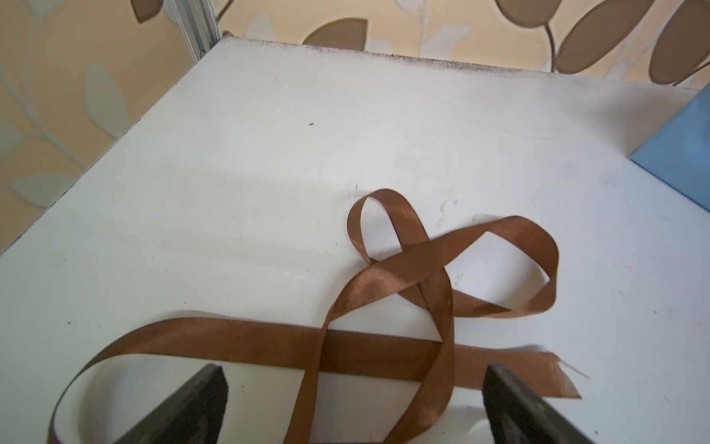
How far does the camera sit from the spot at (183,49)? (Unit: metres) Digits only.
0.365
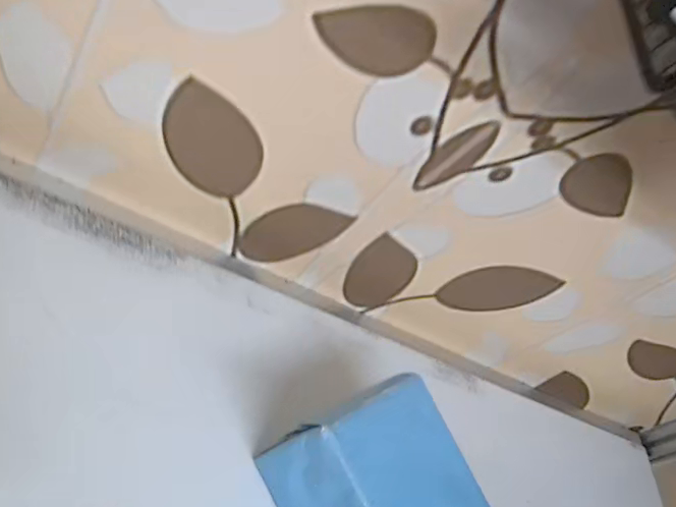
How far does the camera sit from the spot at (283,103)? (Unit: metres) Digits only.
0.517
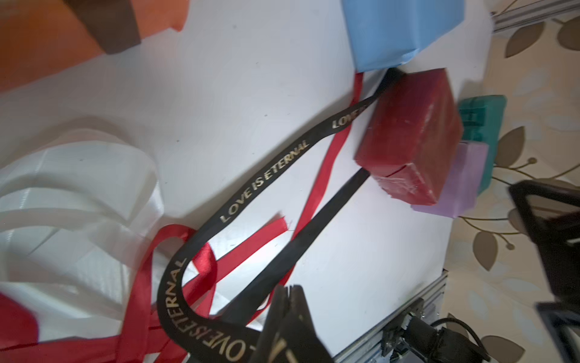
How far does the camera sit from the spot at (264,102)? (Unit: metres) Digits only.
0.200
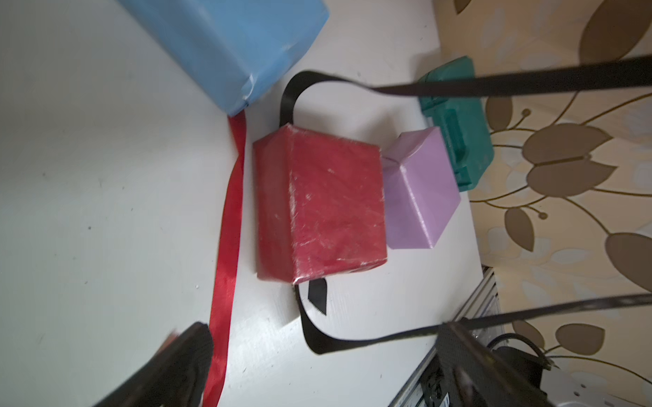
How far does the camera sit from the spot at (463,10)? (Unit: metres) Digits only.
0.576
